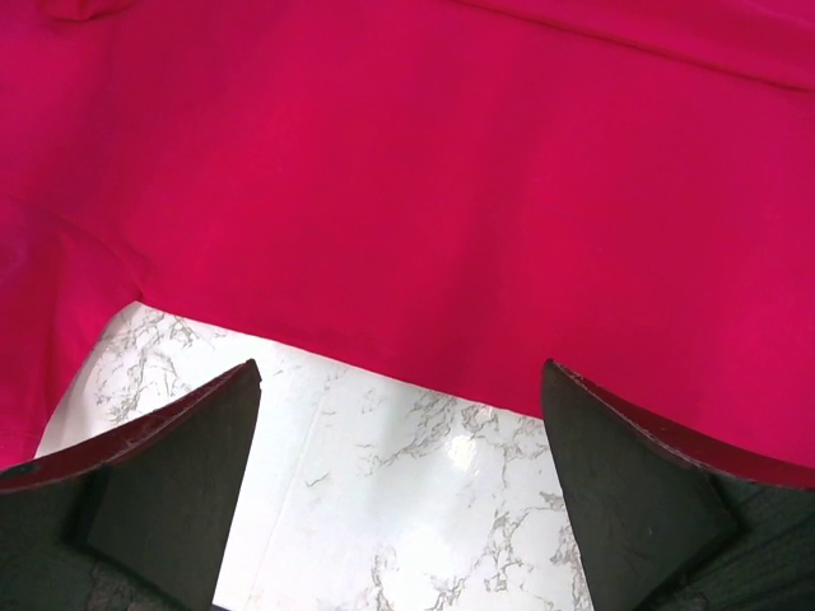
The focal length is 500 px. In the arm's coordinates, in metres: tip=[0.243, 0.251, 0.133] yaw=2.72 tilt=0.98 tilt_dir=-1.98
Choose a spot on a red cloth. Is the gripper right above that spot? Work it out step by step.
Red cloth: at (437, 194)
Where the gripper would land: (404, 370)
Error right in the picture ≈ 0.019 m
Error up in the picture ≈ 0.097 m
Picture right, in the arm's axes = (cos(yaw), sin(yaw)) = (cos(2.72), sin(2.72)) = (-0.912, 0.409)
Picture up, in the arm's axes = (-sin(yaw), cos(yaw)) = (-0.409, -0.912)
Move = error right * picture right + error up * picture up = 0.019 * (-0.912, 0.409) + 0.097 * (-0.409, -0.912) = (-0.057, -0.081) m
Target = tip + move = (0.243, 0.251) + (-0.057, -0.081) = (0.186, 0.170) m
Length of the move = sqrt((-0.057)^2 + (-0.081)^2) = 0.099 m
Lined up (within 0.02 m)? 0.099 >= 0.02, so no
